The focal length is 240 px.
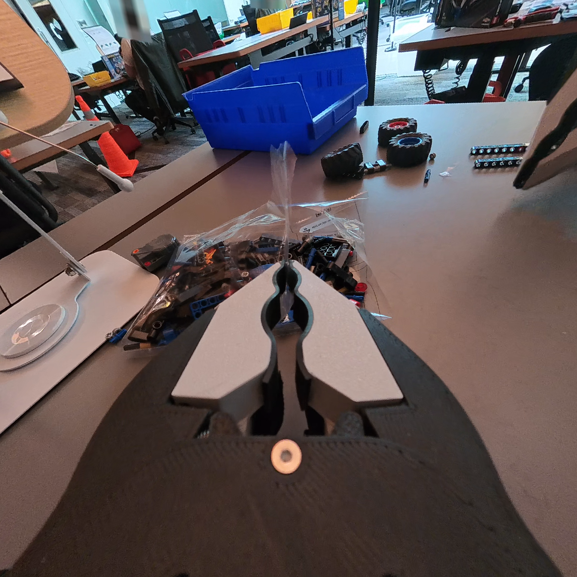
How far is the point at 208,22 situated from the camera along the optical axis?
3052 millimetres

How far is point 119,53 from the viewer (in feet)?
10.51

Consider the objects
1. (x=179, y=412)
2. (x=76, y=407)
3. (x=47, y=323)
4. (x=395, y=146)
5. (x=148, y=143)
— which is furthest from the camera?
(x=148, y=143)

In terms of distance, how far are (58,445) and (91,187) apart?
3519 mm

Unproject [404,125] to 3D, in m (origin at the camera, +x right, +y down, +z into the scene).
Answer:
(0.181, -0.255, 0.378)

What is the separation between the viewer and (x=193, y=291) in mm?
222

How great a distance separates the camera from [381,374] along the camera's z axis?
0.07m

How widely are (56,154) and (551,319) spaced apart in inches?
70.92

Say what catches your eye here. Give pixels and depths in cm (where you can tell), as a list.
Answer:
- clear plastic bag (237, 265)
- blue bin (274, 109): 39.0 cm
- brown table (453, 296): 19.5 cm
- dark pin (426, 175): 30.3 cm

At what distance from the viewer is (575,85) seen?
7.73 inches

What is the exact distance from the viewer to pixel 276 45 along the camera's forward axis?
2.00m

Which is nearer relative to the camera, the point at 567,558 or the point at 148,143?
the point at 567,558

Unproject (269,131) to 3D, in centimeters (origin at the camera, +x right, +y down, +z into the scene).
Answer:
(-3.4, -27.7, 42.8)

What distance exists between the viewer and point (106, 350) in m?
0.23

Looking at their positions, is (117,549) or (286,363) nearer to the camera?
(117,549)

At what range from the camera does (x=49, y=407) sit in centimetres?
19.9

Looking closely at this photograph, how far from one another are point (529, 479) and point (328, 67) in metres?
0.64

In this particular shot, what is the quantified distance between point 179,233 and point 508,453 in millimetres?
377
